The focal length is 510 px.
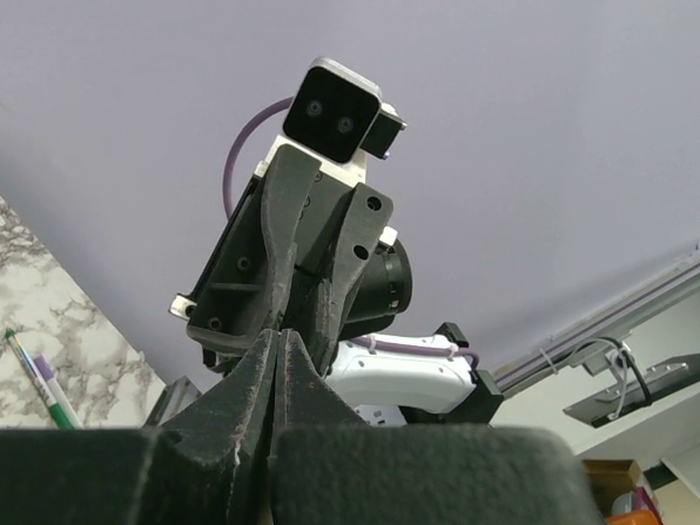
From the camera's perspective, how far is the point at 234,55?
2.242 ft

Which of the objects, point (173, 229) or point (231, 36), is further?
point (173, 229)

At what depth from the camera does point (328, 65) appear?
0.26 m

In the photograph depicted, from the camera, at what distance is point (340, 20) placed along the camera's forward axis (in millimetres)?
673

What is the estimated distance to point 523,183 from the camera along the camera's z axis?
0.75m

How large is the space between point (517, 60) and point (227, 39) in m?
0.39

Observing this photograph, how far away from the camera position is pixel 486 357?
839mm

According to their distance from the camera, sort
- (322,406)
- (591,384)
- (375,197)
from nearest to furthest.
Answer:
(322,406) < (375,197) < (591,384)

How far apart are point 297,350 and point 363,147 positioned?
0.18 m

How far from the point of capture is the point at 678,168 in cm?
75.2

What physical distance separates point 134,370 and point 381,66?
56.0 cm

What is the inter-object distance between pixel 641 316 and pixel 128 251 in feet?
2.58

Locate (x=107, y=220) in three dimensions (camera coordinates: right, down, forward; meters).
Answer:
(-0.367, -0.064, 0.739)

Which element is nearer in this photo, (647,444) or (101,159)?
(101,159)

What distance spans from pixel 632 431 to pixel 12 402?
313.0 cm

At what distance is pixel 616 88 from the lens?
0.71 metres

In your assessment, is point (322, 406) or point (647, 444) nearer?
point (322, 406)

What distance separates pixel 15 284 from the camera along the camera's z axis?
24.09 inches

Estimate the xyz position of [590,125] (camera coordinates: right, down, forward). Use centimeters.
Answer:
(32.5, -18.7, 72.6)

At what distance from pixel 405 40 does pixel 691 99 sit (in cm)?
38.9

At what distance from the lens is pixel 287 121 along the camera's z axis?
0.882 ft

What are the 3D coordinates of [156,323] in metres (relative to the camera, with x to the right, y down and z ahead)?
(-0.313, 0.099, 0.796)

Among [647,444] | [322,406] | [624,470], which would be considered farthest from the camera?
[647,444]
